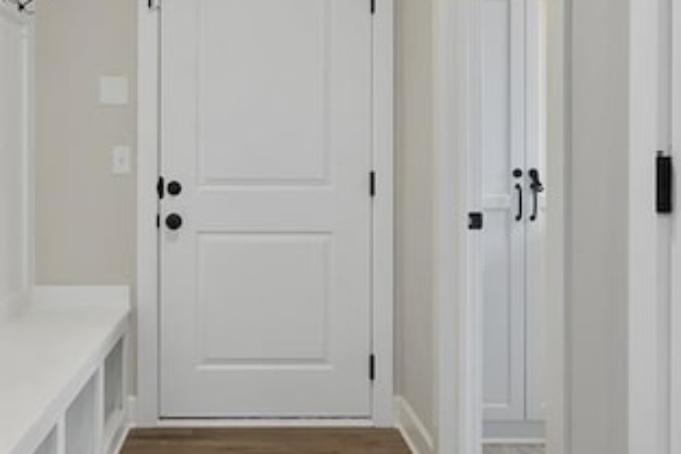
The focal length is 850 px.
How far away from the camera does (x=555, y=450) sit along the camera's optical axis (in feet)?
5.77

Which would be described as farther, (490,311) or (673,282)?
(490,311)

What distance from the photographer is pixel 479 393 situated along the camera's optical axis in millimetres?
2848

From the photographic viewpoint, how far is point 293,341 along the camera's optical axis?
3.59 m

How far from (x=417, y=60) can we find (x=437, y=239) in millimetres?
763

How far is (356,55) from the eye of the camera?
354 cm

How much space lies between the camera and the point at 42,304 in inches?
135

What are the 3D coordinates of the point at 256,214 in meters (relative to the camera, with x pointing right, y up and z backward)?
(-0.35, 0.05, -3.53)

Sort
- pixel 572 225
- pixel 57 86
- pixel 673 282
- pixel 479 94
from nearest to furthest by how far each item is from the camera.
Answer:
1. pixel 673 282
2. pixel 572 225
3. pixel 479 94
4. pixel 57 86

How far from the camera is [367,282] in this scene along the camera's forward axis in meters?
3.62

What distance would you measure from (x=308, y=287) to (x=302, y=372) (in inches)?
14.1

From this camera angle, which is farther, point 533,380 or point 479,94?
point 533,380

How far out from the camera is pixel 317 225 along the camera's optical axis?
3.56 m

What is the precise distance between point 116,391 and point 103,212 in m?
0.73

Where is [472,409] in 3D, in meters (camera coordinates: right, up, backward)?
(0.42, -0.59, -2.85)

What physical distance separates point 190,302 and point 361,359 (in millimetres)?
753

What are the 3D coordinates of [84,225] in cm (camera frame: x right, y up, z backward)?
(-106, 0, -345)

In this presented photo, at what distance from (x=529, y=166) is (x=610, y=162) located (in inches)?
73.5

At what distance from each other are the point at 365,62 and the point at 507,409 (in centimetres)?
150

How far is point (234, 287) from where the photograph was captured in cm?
354

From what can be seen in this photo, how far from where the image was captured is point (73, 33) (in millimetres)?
3404

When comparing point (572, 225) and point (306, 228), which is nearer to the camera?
point (572, 225)

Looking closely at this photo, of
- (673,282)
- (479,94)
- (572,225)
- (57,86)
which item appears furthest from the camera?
(57,86)
